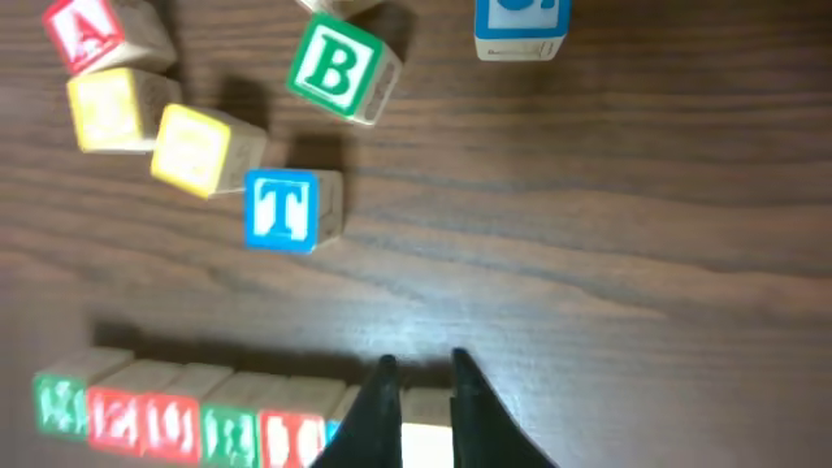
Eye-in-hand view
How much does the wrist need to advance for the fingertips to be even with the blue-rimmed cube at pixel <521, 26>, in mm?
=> 83 mm
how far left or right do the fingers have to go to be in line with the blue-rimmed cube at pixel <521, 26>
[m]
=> right by 0.036 m
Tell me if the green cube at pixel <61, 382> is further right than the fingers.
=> no
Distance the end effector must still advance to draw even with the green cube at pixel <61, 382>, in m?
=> 0.079 m
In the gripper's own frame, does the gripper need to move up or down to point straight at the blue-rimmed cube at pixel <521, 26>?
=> up
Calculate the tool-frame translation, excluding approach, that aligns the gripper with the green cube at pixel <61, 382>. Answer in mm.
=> left by 168 mm and down by 78 mm
